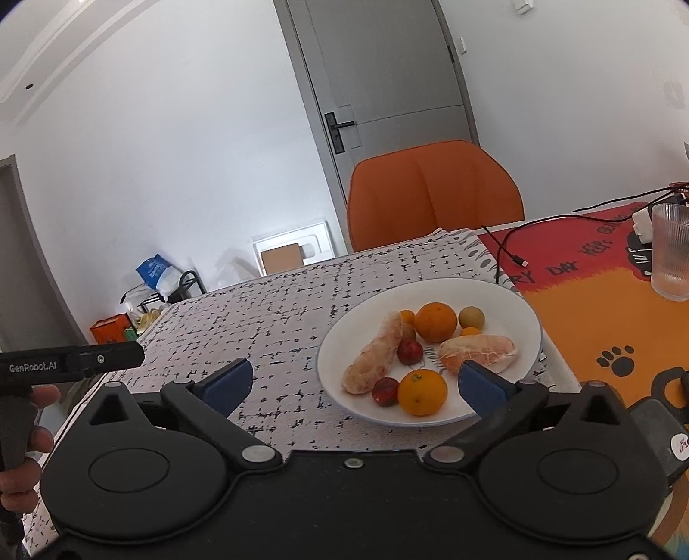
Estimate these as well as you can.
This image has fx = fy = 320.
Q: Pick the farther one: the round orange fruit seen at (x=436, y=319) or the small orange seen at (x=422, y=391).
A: Looking at the round orange fruit seen at (x=436, y=319) and the small orange seen at (x=422, y=391), the one further back is the round orange fruit.
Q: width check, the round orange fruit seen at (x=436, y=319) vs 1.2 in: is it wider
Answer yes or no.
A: Yes
